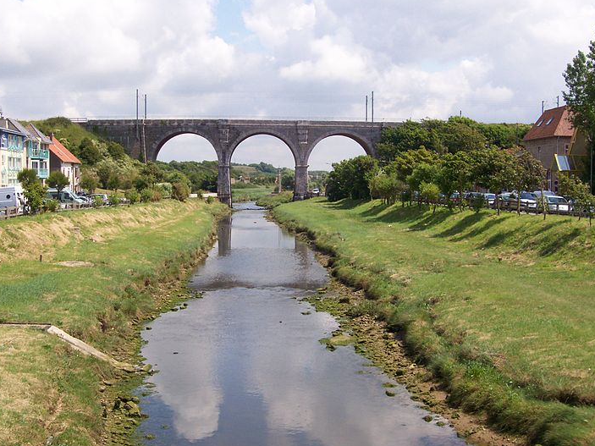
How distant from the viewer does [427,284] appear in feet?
100

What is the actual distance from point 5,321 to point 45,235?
19.3 metres

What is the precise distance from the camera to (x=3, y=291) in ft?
85.6

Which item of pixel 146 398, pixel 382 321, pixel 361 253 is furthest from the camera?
pixel 361 253

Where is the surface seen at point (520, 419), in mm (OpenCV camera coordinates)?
(5032, 4424, 16257)

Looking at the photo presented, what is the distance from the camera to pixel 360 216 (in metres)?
75.9

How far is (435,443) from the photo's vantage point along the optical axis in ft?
54.0

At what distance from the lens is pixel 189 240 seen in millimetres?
53960

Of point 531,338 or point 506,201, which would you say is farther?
point 506,201

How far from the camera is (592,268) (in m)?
30.2

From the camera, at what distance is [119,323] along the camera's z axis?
26.2 meters

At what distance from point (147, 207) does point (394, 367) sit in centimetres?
5189

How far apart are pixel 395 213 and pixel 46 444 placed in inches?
2232

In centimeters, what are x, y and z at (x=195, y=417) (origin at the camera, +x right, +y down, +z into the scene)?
(-257, 489, 1799)

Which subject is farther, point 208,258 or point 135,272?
point 208,258

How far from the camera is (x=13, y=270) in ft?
102

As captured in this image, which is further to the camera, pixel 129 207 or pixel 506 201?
pixel 129 207

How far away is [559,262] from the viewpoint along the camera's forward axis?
3293 centimetres

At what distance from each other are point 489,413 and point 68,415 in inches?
387

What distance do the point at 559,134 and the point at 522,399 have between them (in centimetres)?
6762

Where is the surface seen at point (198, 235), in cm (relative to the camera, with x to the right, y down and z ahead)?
(-820, 105, 5946)

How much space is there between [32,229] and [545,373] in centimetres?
3020

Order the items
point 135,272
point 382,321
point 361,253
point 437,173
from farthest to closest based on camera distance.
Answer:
point 437,173, point 361,253, point 135,272, point 382,321
